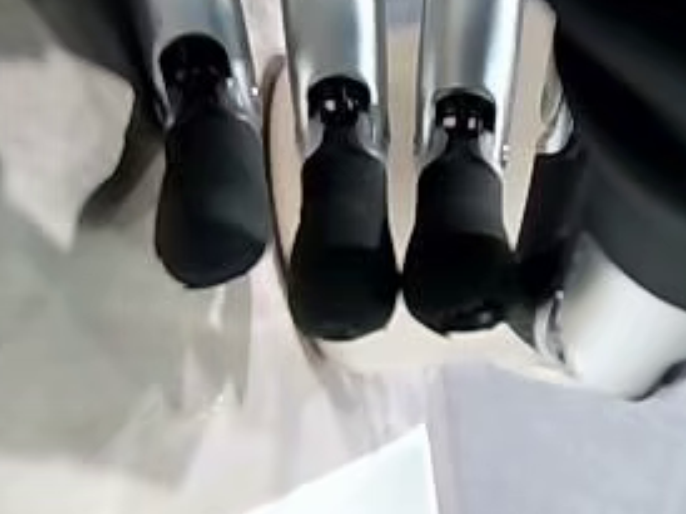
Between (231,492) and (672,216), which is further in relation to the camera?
(231,492)

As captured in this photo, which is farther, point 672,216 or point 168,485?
point 168,485

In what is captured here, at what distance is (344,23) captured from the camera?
0.448 feet

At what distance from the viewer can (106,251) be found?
119 millimetres

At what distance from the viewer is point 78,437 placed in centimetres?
11.0

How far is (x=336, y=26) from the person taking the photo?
0.137 m

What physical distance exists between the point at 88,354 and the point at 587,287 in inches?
2.76

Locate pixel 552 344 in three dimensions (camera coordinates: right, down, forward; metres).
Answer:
(0.034, 0.014, 0.124)

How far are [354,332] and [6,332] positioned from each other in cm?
5.6

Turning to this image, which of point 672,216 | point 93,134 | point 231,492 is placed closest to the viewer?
point 672,216

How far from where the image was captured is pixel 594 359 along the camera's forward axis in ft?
0.379

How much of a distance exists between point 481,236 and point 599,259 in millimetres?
33

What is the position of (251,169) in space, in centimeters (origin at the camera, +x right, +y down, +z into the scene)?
(-1.4, -1.4, 12.4)

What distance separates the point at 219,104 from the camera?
127 mm

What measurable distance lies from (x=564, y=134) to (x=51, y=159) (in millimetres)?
73

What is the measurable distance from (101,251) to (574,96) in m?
0.072

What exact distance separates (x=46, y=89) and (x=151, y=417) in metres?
0.055

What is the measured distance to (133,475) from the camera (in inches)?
4.90

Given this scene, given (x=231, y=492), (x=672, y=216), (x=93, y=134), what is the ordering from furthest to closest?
(x=231, y=492)
(x=93, y=134)
(x=672, y=216)

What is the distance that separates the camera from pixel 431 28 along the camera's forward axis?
0.431ft

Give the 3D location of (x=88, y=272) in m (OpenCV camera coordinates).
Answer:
(-0.035, 0.002, 0.114)

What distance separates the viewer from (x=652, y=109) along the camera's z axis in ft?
0.224
